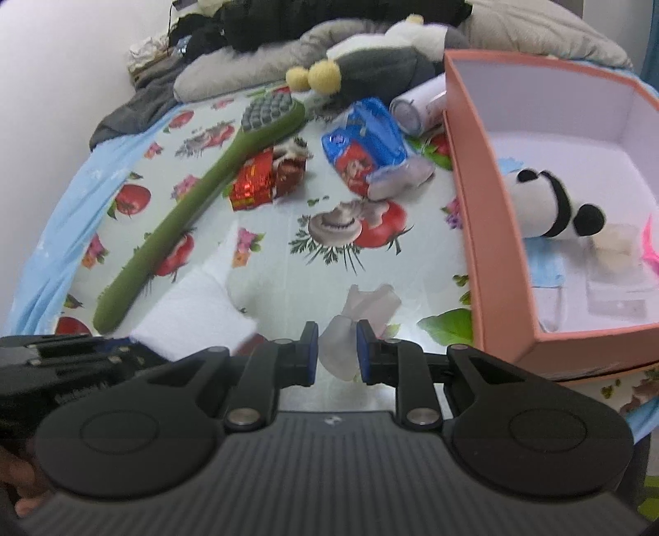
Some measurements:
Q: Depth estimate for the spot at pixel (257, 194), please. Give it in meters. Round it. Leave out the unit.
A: 0.36
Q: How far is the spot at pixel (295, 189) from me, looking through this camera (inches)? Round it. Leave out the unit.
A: 15
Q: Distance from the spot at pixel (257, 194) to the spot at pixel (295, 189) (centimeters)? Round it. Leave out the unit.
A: 5
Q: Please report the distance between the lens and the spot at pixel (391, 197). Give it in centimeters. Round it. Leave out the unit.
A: 33
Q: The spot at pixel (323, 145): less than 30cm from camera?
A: no
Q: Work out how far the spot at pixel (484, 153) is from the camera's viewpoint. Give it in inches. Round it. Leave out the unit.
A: 7
